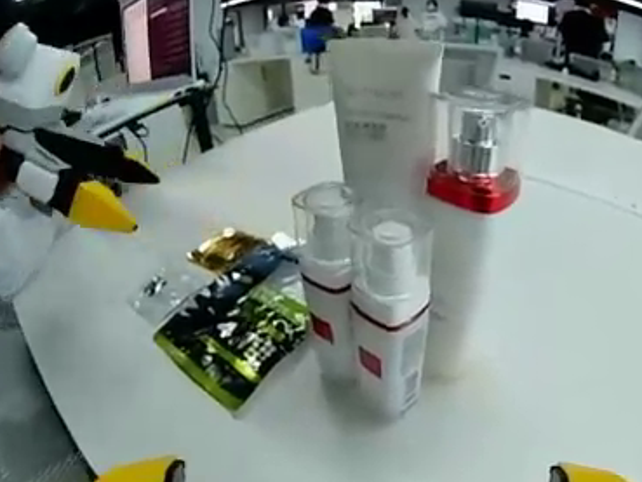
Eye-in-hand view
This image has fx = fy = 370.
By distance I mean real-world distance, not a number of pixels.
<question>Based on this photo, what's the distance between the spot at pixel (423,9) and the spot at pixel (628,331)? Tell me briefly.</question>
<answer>Close to 5.657 m.</answer>
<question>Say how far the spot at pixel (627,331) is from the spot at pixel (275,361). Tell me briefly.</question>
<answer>About 0.279 m, straight-line.</answer>
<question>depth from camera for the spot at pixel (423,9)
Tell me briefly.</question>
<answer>4.474 m.</answer>
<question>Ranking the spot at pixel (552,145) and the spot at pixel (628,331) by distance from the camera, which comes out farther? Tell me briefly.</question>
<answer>The spot at pixel (552,145) is further away.</answer>
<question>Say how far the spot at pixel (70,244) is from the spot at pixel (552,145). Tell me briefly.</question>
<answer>Looks like 0.846 m.</answer>
